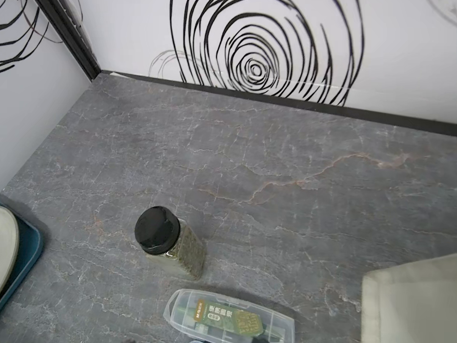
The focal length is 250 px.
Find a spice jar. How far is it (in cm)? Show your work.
Location: (169, 242)
Edge pixels: (156, 264), (186, 224)
Size in the image = √((186 − 156)² + (264 − 224)²) = 50 px
Physical size ≈ 4.8 cm
Depth = focal length × physical size / size in the image = 250 × 4.8 / 50 = 24.0 cm
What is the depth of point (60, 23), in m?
0.55
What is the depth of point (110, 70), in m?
0.64
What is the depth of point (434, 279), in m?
0.17
